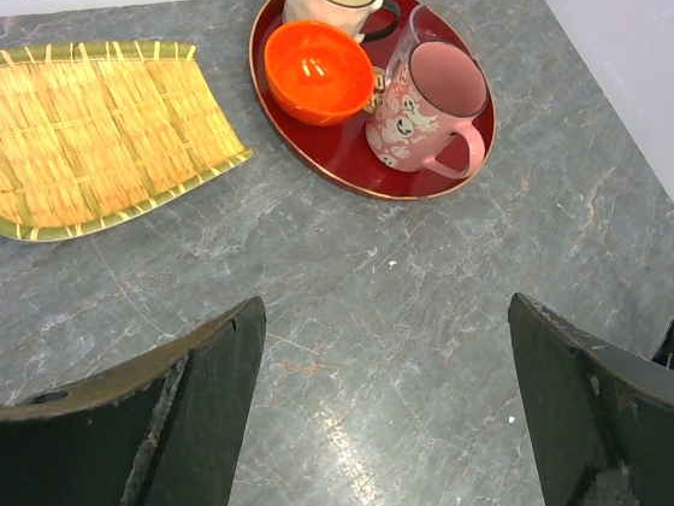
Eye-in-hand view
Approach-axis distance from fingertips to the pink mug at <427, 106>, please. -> 28.8 cm
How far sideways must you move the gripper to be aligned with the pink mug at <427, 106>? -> right: 3.5 cm
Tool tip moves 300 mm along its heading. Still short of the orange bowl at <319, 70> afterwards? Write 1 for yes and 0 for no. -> 1
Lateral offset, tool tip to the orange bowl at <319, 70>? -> left: 7.3 cm
